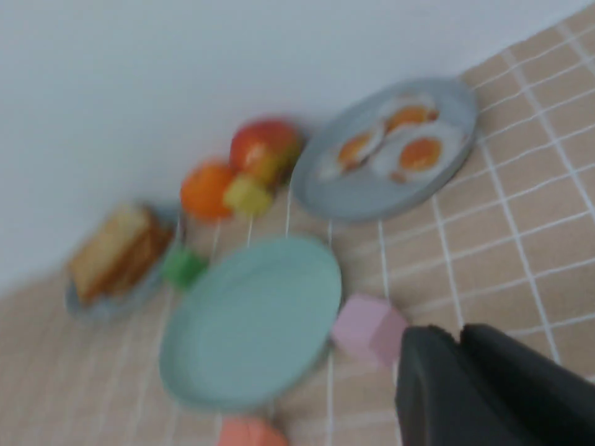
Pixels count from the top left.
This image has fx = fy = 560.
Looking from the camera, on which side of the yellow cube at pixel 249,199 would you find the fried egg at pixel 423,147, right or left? right
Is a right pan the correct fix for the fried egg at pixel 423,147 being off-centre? yes
